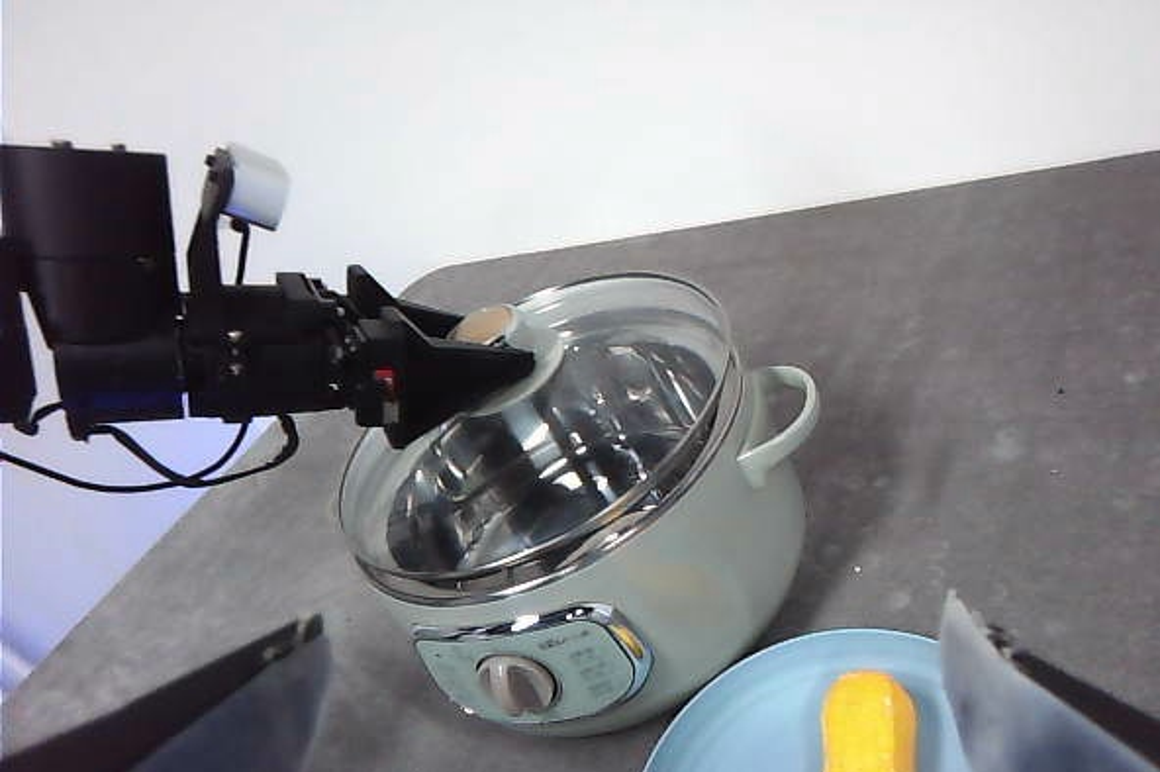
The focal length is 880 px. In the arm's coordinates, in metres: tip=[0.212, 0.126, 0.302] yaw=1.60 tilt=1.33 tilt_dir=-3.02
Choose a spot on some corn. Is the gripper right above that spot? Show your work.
Corn: pixel (869, 710)
Going straight down, the gripper lands: below the picture
Offset right in the picture ≈ 0.021 m
Offset up in the picture ≈ 0.162 m
Picture right, in the arm's axes = (cos(yaw), sin(yaw)) = (cos(1.60), sin(1.60)) = (-0.029, 1.000)
Picture up, in the arm's axes = (-sin(yaw), cos(yaw)) = (-1.000, -0.029)
Move = offset right · picture right + offset up · picture up = 0.021 · (-0.029, 1.000) + 0.162 · (-1.000, -0.029) = (-0.163, 0.016) m
Target = tip + move = (0.212, 0.126) + (-0.163, 0.016) = (0.049, 0.142) m
Length of the move = √((-0.163)² + 0.016²) = 0.164 m
Lined up (within 0.02 m)? 0.164 ≥ 0.02, so no
